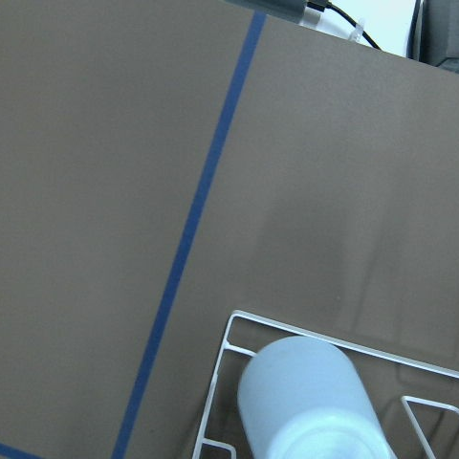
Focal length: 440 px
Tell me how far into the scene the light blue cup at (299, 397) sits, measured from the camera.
about 20.4 cm

